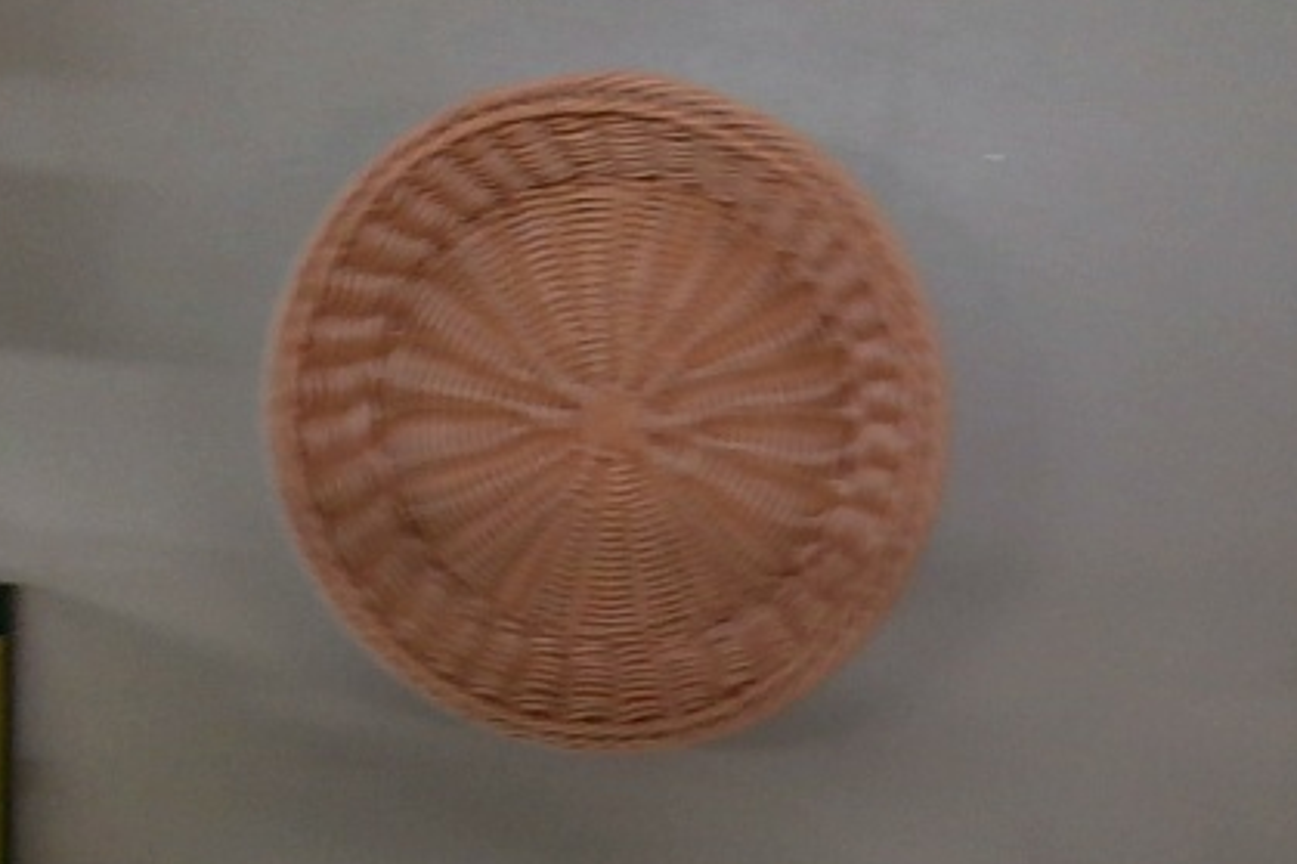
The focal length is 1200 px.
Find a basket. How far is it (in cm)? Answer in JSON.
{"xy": [605, 410], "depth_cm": 56.1}
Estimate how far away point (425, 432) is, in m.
0.56
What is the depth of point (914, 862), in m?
0.62
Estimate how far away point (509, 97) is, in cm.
49.1
